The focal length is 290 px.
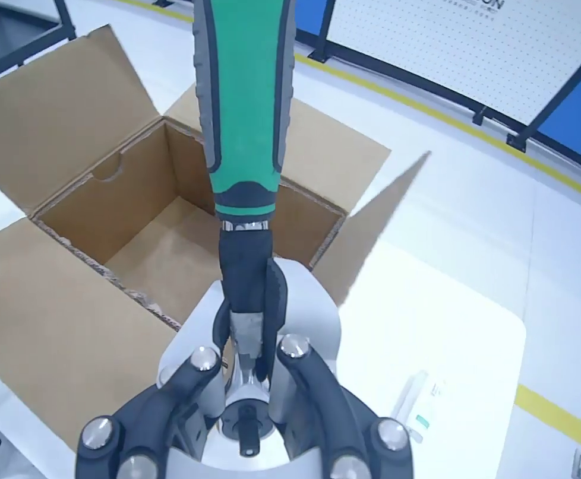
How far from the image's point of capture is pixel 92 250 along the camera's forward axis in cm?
40.7

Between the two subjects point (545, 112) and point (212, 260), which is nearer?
point (212, 260)

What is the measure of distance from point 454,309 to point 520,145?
2.157 m

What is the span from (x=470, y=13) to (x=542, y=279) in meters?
1.556

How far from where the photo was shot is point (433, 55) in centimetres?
201.7

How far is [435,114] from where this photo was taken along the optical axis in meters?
2.096

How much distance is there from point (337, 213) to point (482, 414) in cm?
36.5

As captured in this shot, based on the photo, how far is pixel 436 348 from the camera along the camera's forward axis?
1.503 feet

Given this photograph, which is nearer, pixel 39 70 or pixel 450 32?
pixel 39 70

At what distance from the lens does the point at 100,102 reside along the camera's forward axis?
351mm

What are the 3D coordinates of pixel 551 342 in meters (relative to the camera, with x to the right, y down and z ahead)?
(1.139, 0.450, 1.274)

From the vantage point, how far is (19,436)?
11.37 inches

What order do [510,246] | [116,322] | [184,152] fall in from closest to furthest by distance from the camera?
[116,322]
[184,152]
[510,246]

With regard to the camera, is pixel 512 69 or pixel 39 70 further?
pixel 512 69

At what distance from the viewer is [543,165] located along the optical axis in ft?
6.587

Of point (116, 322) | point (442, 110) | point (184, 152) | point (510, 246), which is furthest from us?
point (442, 110)

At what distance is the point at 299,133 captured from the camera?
1.355ft

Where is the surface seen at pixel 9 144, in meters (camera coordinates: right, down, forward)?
(-0.308, -0.107, 0.281)

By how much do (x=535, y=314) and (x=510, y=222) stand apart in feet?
1.732

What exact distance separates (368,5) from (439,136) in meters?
0.974

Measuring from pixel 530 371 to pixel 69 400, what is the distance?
1569 millimetres

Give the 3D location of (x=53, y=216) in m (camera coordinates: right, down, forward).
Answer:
(-0.297, -0.029, 0.327)

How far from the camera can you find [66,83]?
31.4 cm
